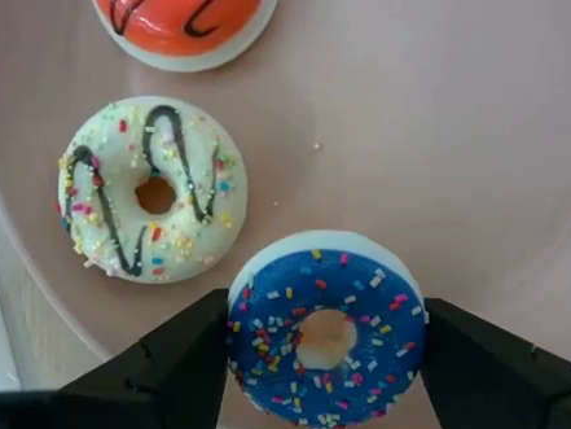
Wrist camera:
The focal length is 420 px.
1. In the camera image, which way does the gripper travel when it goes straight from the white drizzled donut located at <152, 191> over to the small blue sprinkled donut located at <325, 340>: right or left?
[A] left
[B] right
[B]
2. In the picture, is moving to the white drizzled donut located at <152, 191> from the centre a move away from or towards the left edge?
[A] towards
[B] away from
[A]
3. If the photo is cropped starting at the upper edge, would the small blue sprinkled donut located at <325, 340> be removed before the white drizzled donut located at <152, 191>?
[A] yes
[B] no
[B]
